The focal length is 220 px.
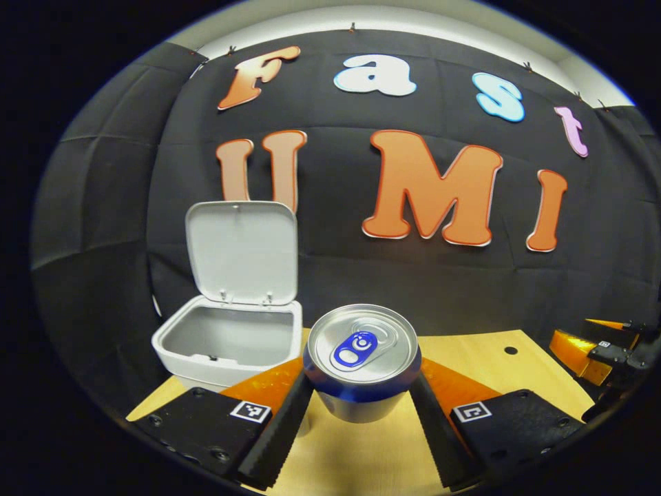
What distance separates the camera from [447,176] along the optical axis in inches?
19.68

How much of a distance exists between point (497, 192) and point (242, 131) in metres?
0.81

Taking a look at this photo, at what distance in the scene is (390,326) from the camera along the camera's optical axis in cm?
10.6

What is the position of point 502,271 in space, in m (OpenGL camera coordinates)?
(0.549, -0.083, -0.547)

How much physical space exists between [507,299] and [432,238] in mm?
406

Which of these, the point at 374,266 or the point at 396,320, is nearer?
the point at 396,320

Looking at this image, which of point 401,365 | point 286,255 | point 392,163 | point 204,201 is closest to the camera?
point 401,365

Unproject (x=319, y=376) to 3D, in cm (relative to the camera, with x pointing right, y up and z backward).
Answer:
(-0.8, -7.4, -9.5)

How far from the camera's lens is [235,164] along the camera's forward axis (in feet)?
2.02

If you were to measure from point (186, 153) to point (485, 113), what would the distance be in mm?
1009

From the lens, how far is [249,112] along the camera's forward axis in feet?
1.85

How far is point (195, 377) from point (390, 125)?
0.73m

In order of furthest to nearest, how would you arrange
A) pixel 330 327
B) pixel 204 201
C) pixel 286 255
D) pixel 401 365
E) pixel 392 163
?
pixel 204 201, pixel 392 163, pixel 286 255, pixel 330 327, pixel 401 365

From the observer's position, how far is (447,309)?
635mm

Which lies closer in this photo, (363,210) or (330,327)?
(330,327)

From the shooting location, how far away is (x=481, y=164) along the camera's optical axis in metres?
0.46

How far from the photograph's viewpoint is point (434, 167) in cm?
49.9

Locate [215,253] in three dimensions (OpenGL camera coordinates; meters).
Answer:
(-0.224, -0.012, -0.387)

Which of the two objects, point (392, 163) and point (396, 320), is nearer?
point (396, 320)

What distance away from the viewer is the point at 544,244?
47.6cm

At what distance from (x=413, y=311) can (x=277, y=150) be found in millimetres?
716

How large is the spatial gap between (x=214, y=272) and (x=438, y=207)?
0.57 m

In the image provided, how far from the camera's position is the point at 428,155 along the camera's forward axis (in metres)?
0.49
